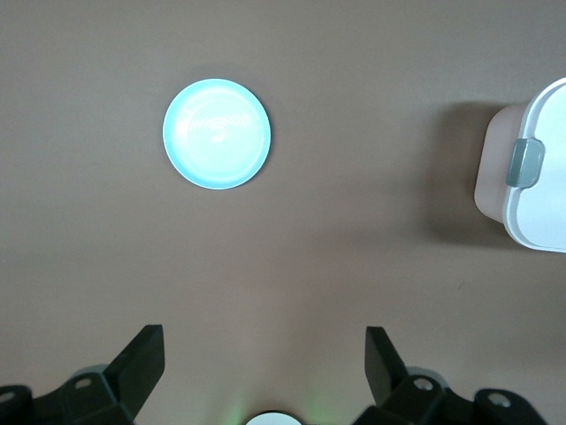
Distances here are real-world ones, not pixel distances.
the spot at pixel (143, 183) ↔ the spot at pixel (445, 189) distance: 54.9cm
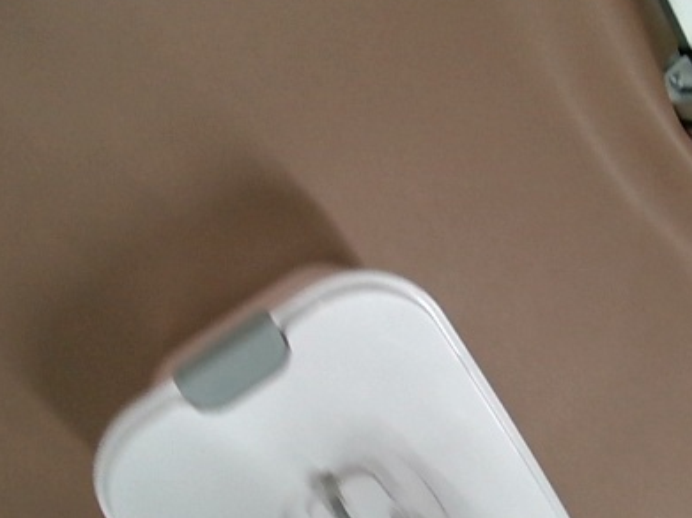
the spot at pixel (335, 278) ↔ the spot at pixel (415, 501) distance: 16.4cm
